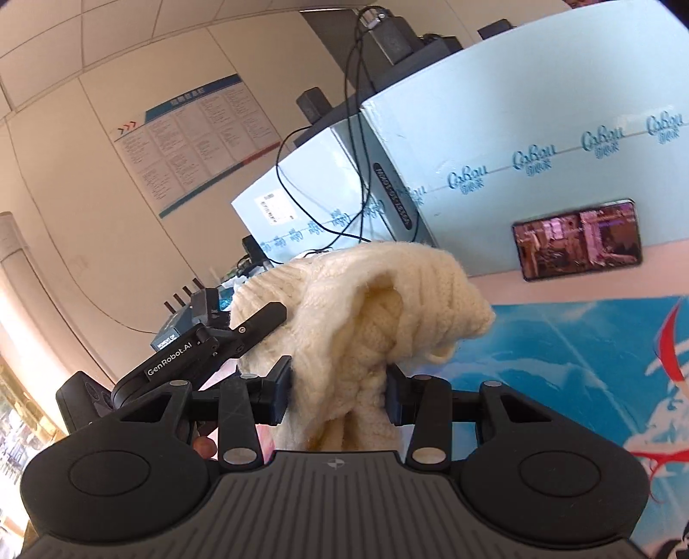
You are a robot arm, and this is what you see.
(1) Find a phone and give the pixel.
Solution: (577,239)
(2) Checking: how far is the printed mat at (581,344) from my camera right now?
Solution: approximately 22.6cm
